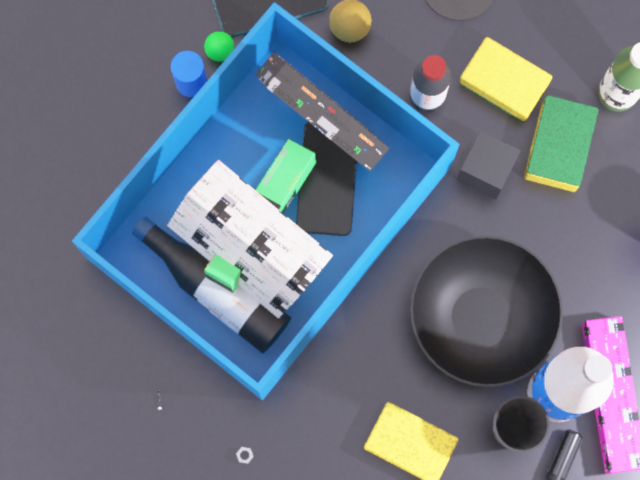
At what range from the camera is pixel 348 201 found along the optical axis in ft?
6.595

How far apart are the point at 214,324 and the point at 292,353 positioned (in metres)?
0.146

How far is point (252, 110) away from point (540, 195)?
15.82 inches

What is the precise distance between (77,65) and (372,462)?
0.664 metres

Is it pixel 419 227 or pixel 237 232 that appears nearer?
pixel 237 232

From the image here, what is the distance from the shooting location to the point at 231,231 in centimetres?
185.1

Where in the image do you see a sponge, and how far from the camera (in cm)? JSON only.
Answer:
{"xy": [561, 143], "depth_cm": 199.8}

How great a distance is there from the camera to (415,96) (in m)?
2.005

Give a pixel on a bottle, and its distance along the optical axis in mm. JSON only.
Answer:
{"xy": [572, 383], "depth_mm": 1748}

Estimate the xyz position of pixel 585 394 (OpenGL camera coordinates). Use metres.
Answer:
(0.306, -0.178, -1.750)

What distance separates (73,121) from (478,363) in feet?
2.064

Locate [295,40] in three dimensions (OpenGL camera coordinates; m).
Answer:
(-0.032, 0.263, -2.003)

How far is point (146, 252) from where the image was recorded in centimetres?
200.5

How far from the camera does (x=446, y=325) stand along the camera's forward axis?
1.984m

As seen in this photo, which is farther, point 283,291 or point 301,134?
point 301,134

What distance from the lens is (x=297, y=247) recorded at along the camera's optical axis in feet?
6.143

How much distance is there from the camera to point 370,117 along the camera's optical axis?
204.0cm

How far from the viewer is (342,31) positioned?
2.019 m
